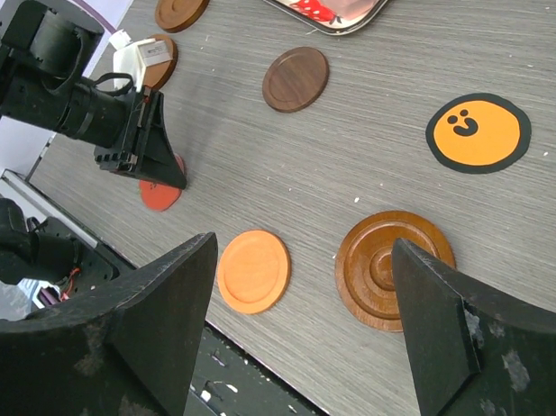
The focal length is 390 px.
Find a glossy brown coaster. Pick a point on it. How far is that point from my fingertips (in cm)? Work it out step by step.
Where the fingertips would meet: pixel (300, 245), depth ≈ 14.9 cm
Glossy brown coaster: pixel (296, 76), depth ≈ 47.6 cm
Ahead = object depth - fingertip depth = 47.6 - 14.9 = 32.7 cm
Right of the fingertips ≈ -1.2 cm
Down from the fingertips ≈ -17.1 cm
Straight-line distance = √(ahead² + right² + down²) = √(32.7² + (-1.2)² + (-17.1)²) = 36.9 cm
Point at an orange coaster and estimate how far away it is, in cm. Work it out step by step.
Location: (254, 263)
Opposite edges: (225, 300), (282, 243)
Size in pixels = √((282 - 225)² + (300 - 243)²) = 81 px
Physical size ≈ 9.0 cm
Depth = focal length × physical size / size in pixels = 390 × 9.0 / 81 = 43.3 cm
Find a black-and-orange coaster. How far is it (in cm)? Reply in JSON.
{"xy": [479, 127], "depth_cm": 36.4}
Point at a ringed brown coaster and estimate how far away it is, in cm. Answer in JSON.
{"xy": [172, 20], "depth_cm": 62.2}
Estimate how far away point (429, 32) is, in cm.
42.1
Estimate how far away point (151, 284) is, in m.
0.094
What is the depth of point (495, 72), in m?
0.376
